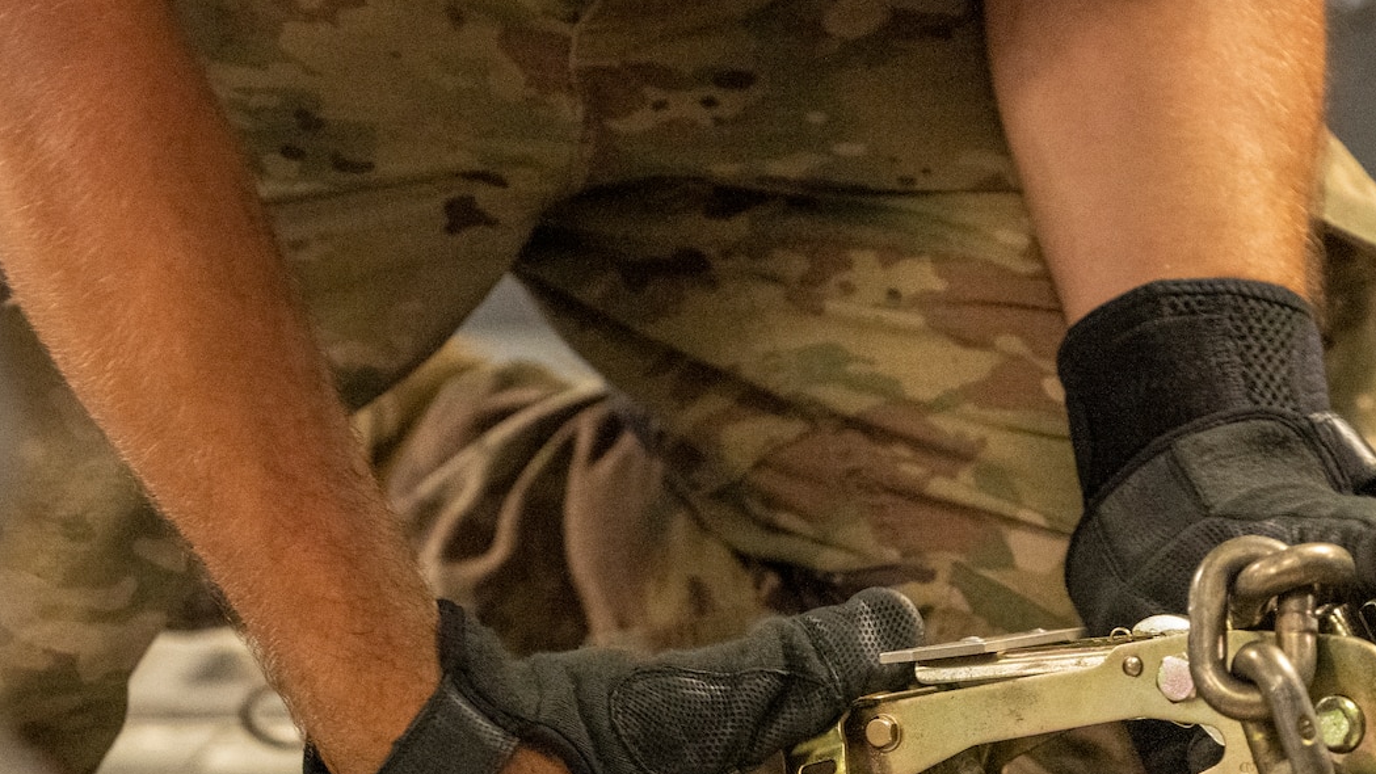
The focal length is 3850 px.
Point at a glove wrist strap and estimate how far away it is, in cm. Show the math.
Position in the image: (1183, 366)
Edge pixels: (1068, 408), (1315, 322)
Size in pixels = √((1315 - 1068)² + (408 - 322)²) = 262 px
Actual size ≈ 8.3 cm
Depth = focal length × actual size / size in pixels = 3850 × 8.3 / 262 = 122.0 cm
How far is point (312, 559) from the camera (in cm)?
111.4
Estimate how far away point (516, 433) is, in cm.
155.5
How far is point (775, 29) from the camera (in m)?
1.359
